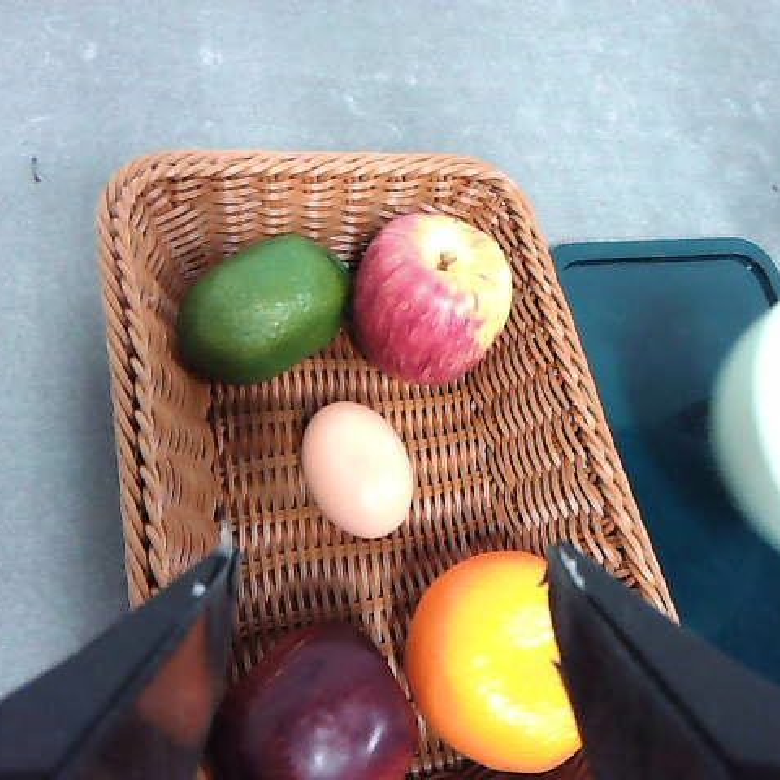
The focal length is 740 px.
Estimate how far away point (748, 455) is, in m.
0.331
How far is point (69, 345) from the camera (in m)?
0.342
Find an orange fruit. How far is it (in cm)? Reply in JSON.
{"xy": [481, 657], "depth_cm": 26.1}
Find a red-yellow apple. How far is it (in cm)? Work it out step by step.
Pixel: (434, 277)
Opposite edges: (392, 374), (467, 224)
Span in pixels = √((467 - 392)² + (374 - 224)²) = 168 px
True span ≈ 7.5 cm
Distance = focal length · true span / span in pixels = 740 · 7.5 / 168 = 33.0 cm
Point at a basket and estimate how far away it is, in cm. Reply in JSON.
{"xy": [511, 446], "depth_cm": 34.9}
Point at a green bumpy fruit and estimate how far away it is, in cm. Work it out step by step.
Pixel: (268, 307)
Opposite edges: (182, 358), (340, 262)
Span in pixels = √((340 - 182)² + (358 - 262)²) = 185 px
True span ≈ 8.0 cm
Distance = focal length · true span / span in pixels = 740 · 8.0 / 185 = 32.0 cm
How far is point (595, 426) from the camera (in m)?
0.320
